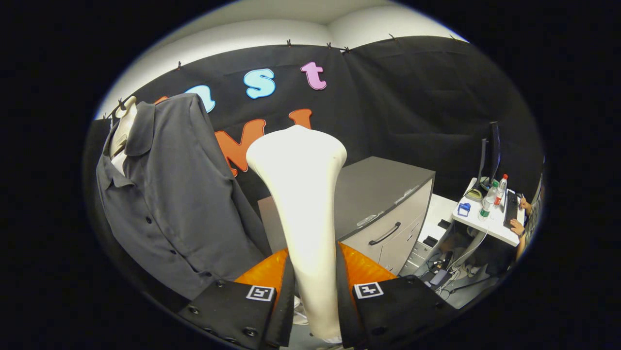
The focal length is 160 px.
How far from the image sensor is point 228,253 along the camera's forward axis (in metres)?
0.27

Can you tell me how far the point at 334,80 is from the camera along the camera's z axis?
3.491ft

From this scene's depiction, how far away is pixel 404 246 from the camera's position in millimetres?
518

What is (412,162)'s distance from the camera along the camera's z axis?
1.09 meters

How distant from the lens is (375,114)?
117.0 cm

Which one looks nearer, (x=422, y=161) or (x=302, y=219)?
(x=302, y=219)

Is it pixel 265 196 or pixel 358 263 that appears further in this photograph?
pixel 265 196

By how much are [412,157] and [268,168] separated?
1268mm

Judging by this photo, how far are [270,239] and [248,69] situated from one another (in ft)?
3.59

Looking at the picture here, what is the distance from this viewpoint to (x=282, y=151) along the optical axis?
12.1 centimetres

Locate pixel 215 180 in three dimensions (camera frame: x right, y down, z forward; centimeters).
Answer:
(-18.8, 0.6, 25.3)

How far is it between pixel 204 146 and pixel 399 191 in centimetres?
49.7

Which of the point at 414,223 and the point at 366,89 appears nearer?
the point at 414,223

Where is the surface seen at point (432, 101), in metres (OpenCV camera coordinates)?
(0.832, -0.613, 0.730)

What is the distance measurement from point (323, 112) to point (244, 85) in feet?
2.07

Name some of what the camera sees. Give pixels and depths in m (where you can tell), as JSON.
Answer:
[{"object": "white desk", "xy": [490, 221]}, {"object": "grey cabinet", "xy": [383, 204], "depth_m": 0.369}, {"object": "dark grey button-up shirt", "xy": [174, 194]}, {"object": "pale mannequin form", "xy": [122, 129]}, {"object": "white garment steamer", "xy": [301, 194], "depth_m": 0.113}]

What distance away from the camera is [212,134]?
254 mm

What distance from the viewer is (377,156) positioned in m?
1.35
